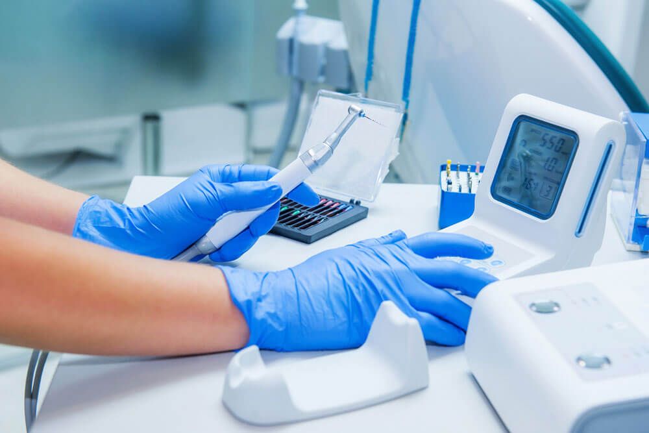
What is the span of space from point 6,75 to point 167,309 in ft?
6.37

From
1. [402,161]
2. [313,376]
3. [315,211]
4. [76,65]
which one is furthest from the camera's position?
[76,65]

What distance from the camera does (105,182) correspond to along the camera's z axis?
2609mm

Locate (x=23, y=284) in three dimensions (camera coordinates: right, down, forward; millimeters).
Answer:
(-248, 56, 543)

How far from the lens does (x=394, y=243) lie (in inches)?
29.4

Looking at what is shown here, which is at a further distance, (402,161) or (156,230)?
(402,161)

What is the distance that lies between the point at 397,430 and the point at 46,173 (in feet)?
7.71

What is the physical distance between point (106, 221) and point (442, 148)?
65 cm

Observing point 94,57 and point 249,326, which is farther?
point 94,57

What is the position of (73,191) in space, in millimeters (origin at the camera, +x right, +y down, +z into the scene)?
(-345, -34, 906)

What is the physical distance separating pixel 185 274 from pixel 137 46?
1.95m

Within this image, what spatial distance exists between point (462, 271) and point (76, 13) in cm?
200

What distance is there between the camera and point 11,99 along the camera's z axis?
2258 mm

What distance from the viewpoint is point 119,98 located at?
2426 mm

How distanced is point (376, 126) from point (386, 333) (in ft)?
1.49

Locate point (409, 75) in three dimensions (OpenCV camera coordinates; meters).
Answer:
(0.16, -0.26, 1.22)

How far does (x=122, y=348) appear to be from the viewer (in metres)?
0.59

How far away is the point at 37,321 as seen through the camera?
56cm

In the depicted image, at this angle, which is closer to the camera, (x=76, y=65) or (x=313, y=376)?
(x=313, y=376)

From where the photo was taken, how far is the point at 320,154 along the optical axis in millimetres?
808

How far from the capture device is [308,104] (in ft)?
9.27

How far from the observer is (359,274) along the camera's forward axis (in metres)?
0.66

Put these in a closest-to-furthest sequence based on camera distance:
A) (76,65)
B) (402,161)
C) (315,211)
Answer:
1. (315,211)
2. (402,161)
3. (76,65)
